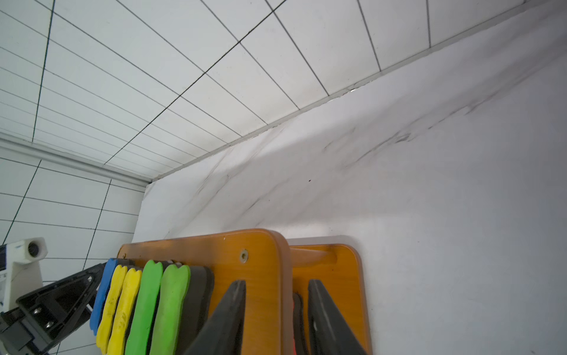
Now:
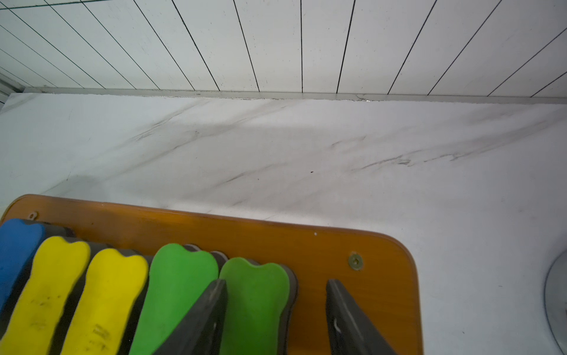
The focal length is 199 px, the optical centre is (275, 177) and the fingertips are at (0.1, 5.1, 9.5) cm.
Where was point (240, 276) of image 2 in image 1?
[170, 276]
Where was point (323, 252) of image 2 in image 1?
[227, 252]
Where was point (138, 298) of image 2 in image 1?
[136, 296]
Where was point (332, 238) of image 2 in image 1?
[232, 240]
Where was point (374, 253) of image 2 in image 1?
[254, 246]
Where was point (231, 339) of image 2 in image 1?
[160, 319]
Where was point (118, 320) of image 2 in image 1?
[129, 309]
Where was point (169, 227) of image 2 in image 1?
[164, 250]
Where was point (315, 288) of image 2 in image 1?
[222, 282]
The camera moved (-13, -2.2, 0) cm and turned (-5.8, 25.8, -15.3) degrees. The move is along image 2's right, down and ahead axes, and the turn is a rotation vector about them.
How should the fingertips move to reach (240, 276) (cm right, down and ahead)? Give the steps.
In image 1: (170, 276)
Lens distortion: small
Without the rotation = (170, 276) rotated by (5.8, -25.8, 15.3) degrees = (-20, 235)
Disparity in x = -20 - 240 = -260 px
Pixels from centre = -20 - 275 = -295 px
Depth = (focal length * move right - pixels from centre * move ahead) / disparity = (199 * (-13) - (-295) * 0) / (-260) = (-2587 - 0) / (-260) = -2587 / (-260) = 9.9 cm
Right of the camera ~ -1.8 cm
Down from the camera ~ 4.6 cm
From the fingertips = (right, down, depth) - fingertips = (-1.8, 4.6, 9.9) - (0.1, 5.1, 9.5) = (-1.9, -0.5, 0.4) cm
Between the fingers? maybe
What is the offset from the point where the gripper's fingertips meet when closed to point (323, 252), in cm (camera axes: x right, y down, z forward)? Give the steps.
In image 1: (227, 252)
Lens distortion: small
Without the rotation = (227, 252) rotated by (5.8, -25.8, 15.3) degrees = (94, 214)
Disparity in x = 94 - 323 = -229 px
Pixels from centre = 94 - 275 = -181 px
Depth = (focal length * move right - pixels from centre * move ahead) / disparity = (199 * (-13) - (-181) * 0) / (-229) = (-2587 - 0) / (-229) = -2587 / (-229) = 11.3 cm
Right of the camera ~ 2.7 cm
Down from the camera ~ 4.0 cm
From the fingertips = (right, down, depth) - fingertips = (2.7, 4.0, 11.3) - (0.1, 5.1, 9.5) = (2.6, -1.1, 1.8) cm
Between the fingers? no
